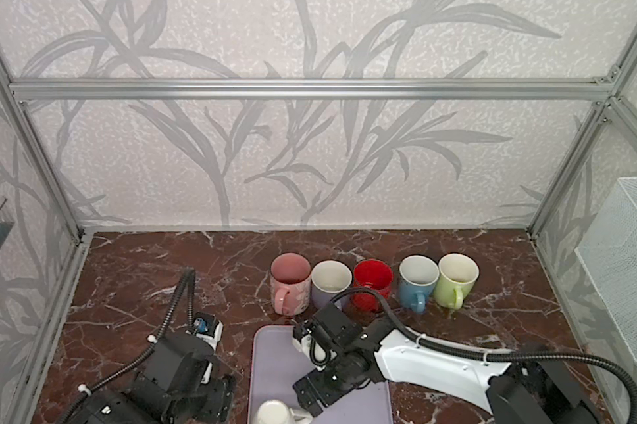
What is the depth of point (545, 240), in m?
1.258
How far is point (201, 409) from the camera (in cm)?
67.4
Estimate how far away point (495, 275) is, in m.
1.155
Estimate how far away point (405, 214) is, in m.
1.263
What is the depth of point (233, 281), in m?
1.144
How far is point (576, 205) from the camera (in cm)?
113.9
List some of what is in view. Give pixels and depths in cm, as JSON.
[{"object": "pink patterned mug", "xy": [290, 271], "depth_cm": 105.6}, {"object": "blue mug", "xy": [418, 275], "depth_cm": 104.6}]
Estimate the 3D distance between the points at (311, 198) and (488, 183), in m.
0.436
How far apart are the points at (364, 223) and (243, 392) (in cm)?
57.5
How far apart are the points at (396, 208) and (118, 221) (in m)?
0.723
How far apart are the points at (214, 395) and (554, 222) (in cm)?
100.2
